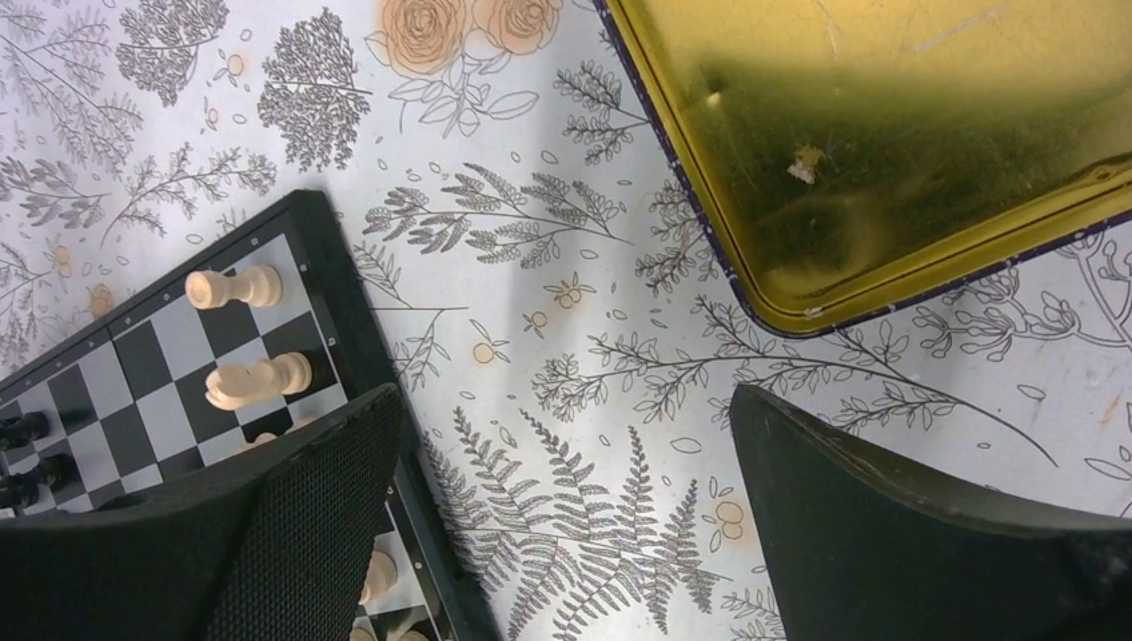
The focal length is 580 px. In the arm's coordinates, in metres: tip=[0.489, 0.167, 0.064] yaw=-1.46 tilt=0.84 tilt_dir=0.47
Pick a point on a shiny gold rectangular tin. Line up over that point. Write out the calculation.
Shiny gold rectangular tin: at (897, 132)
Where the gripper would land: (630, 362)
Offset right in the picture ≈ 0.078 m
Offset up in the picture ≈ 0.072 m
Picture right, in the arm's axes = (cos(yaw), sin(yaw)) = (cos(-1.46), sin(-1.46)) = (0.111, -0.994)
Picture up, in the arm's axes = (-sin(yaw), cos(yaw)) = (0.994, 0.111)
Move = offset right · picture right + offset up · picture up = 0.078 · (0.111, -0.994) + 0.072 · (0.994, 0.111) = (0.080, -0.070) m
Goal = tip + move = (0.489, 0.167) + (0.080, -0.070) = (0.569, 0.097) m
Distance to move = √(0.080² + (-0.070)²) = 0.106 m
Already lined up (within 0.02 m)? 0.106 ≥ 0.02, so no
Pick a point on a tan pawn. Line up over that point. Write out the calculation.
Tan pawn: at (214, 287)
Where the gripper would land: (630, 362)
Offset right in the picture ≈ -0.144 m
Offset up in the picture ≈ 0.027 m
Picture right, in the arm's axes = (cos(yaw), sin(yaw)) = (cos(-1.46), sin(-1.46)) = (0.111, -0.994)
Picture up, in the arm's axes = (-sin(yaw), cos(yaw)) = (0.994, 0.111)
Move = offset right · picture right + offset up · picture up = -0.144 · (0.111, -0.994) + 0.027 · (0.994, 0.111) = (0.011, 0.146) m
Goal = tip + move = (0.489, 0.167) + (0.011, 0.146) = (0.500, 0.313) m
Distance to move = √(0.011² + 0.146²) = 0.146 m
Already lined up (within 0.02 m)? 0.146 ≥ 0.02, so no
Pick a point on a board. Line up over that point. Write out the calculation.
Board: at (115, 386)
Where the gripper would land: (630, 362)
Offset right in the picture ≈ -0.260 m
Offset up in the picture ≈ -0.024 m
Picture right, in the arm's axes = (cos(yaw), sin(yaw)) = (cos(-1.46), sin(-1.46)) = (0.111, -0.994)
Picture up, in the arm's axes = (-sin(yaw), cos(yaw)) = (0.994, 0.111)
Move = offset right · picture right + offset up · picture up = -0.260 · (0.111, -0.994) + (-0.024) · (0.994, 0.111) = (-0.053, 0.256) m
Goal = tip + move = (0.489, 0.167) + (-0.053, 0.256) = (0.436, 0.423) m
Distance to move = √((-0.053)² + 0.256²) = 0.261 m
Already lined up (within 0.02 m)? 0.261 ≥ 0.02, so no
